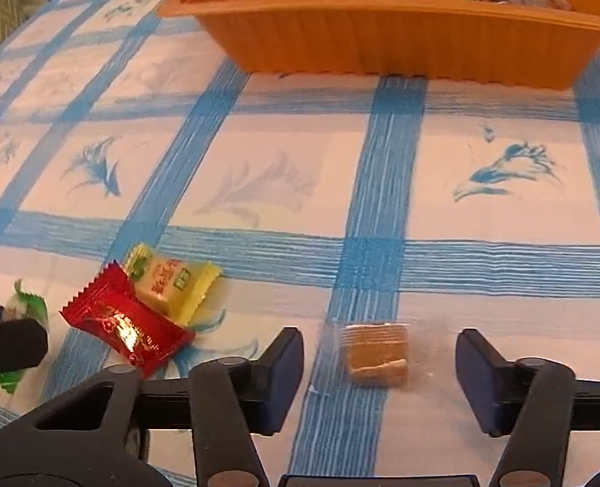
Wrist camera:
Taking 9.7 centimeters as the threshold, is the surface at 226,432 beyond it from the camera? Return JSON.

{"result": false}

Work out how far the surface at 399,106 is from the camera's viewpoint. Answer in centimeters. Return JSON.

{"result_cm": 26.8}

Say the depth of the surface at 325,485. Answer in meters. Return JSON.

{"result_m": 0.059}

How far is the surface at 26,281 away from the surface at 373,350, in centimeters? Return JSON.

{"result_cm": 18.9}

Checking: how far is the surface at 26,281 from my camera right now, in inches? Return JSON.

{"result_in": 9.5}

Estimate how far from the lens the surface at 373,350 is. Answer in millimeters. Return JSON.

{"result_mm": 170}

